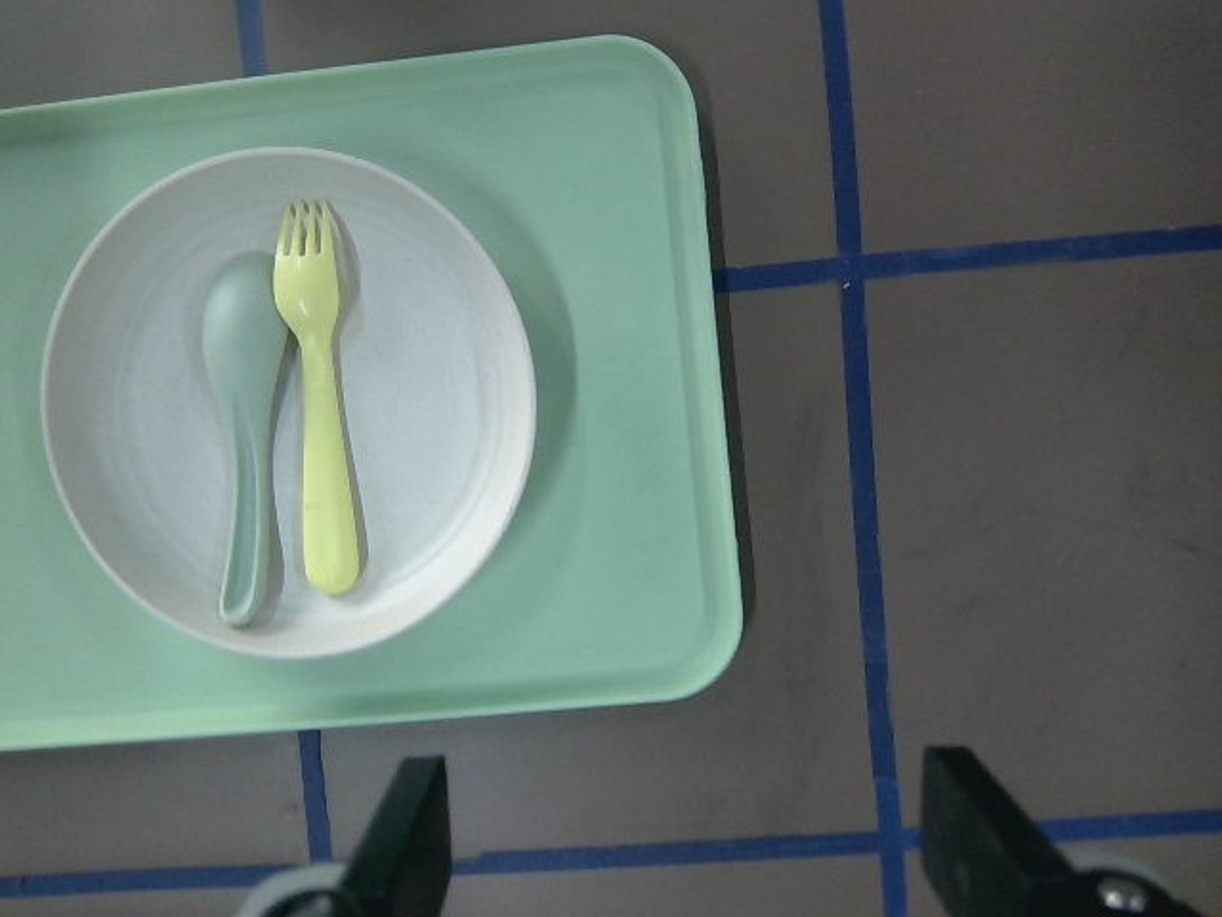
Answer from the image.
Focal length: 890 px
The physical width of the plate comes out to 19.7 cm.
Seen from the camera, the fork lies at a depth of 35.8 cm.
